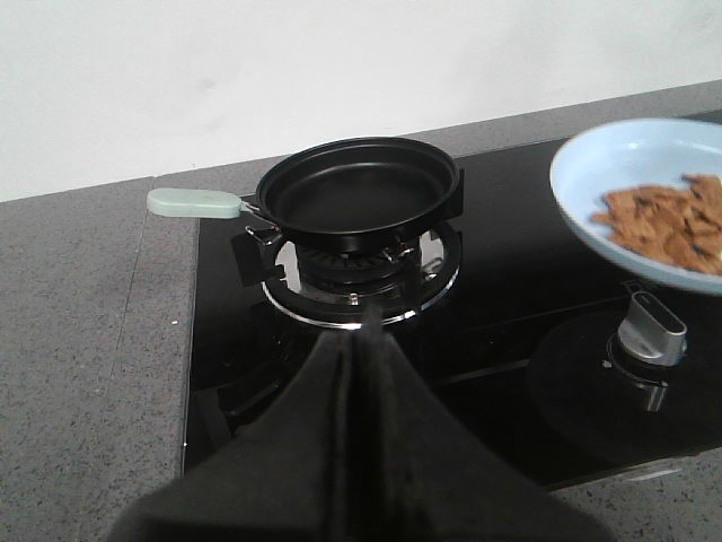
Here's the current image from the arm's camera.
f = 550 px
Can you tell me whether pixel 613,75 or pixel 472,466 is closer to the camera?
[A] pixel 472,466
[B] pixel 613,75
A
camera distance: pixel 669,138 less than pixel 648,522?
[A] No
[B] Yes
A
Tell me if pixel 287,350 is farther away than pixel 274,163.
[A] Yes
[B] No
B
